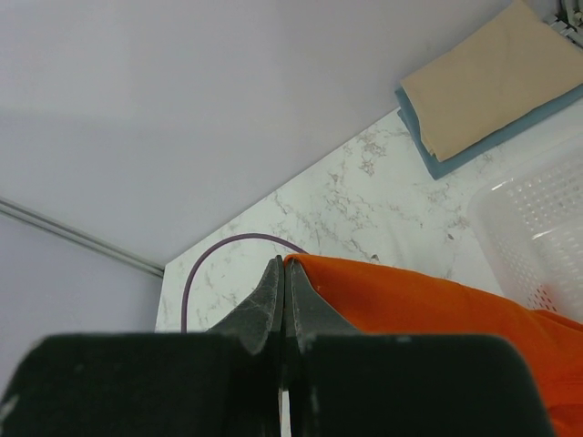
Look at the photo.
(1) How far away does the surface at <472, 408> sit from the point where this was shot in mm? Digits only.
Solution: 30
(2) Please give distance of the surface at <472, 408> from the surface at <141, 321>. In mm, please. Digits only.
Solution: 1153
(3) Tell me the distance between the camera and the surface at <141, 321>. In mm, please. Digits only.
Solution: 1049
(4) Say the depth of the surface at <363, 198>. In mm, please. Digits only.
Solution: 708
